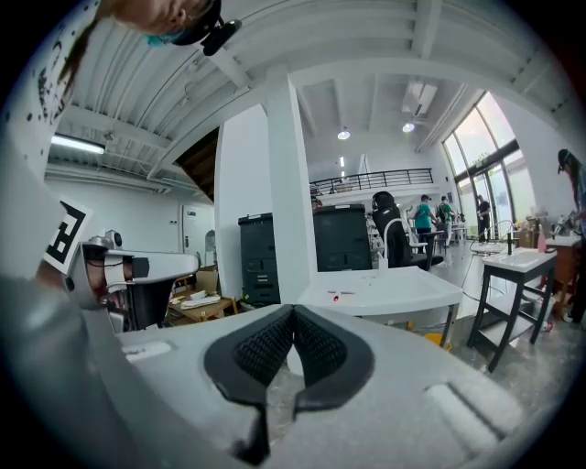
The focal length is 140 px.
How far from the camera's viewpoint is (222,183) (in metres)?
1.366

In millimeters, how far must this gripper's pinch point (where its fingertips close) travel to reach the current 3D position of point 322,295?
618

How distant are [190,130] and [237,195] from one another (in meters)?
1.205

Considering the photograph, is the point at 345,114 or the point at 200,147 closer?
the point at 200,147

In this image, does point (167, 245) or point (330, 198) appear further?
point (330, 198)

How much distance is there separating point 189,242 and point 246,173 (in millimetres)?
3020

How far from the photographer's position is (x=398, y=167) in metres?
4.811

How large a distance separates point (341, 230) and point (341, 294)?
651 mm

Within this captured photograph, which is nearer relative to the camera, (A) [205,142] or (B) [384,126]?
(A) [205,142]

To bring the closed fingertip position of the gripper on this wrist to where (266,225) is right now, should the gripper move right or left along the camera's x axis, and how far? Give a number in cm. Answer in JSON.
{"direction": "left", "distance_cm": 24.6}

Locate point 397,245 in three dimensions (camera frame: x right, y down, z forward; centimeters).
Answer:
(97.0, 10.3, 111.7)

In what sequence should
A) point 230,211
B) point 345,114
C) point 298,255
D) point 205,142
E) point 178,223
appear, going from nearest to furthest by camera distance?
point 298,255 → point 230,211 → point 205,142 → point 178,223 → point 345,114

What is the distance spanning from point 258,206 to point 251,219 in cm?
71.1

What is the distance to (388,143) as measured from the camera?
476.6cm

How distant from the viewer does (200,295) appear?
88.2 cm

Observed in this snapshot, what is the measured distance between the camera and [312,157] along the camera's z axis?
5.778 m

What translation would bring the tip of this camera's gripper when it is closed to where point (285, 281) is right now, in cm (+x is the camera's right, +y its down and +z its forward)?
(-4.9, 23.7, 72.4)

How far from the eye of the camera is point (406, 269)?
2.408 ft

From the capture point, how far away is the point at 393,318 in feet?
1.508

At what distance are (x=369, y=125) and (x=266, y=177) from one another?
558.8cm

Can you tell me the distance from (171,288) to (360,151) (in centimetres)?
704.2

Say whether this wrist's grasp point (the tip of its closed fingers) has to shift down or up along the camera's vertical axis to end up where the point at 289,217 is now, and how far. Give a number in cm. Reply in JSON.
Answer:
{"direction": "up", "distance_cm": 15.7}

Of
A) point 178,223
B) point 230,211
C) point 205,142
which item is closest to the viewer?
point 230,211

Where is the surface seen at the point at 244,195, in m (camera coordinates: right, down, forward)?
(-0.633, -0.497, 1.648)

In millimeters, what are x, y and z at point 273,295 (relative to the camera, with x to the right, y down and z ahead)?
(-199, 573, 1241)

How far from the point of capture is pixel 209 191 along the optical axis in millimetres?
2470

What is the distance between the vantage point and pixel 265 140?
2.275 meters
